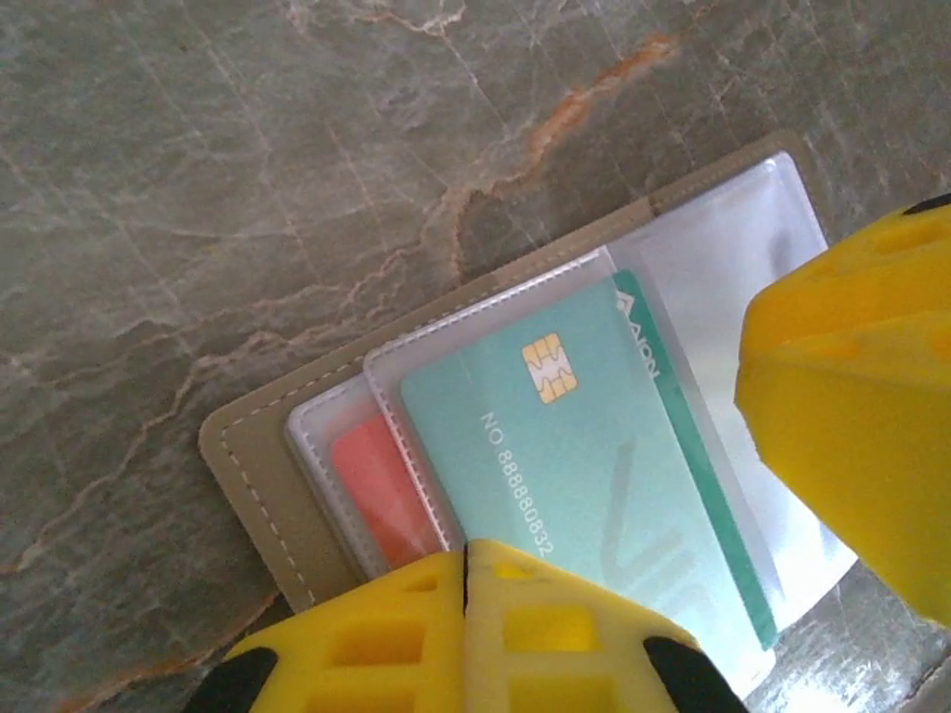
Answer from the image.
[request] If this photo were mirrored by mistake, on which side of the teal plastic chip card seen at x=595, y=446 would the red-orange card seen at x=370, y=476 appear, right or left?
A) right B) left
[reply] A
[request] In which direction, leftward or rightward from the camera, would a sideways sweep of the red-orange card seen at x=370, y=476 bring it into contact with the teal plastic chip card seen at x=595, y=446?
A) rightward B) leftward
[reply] A
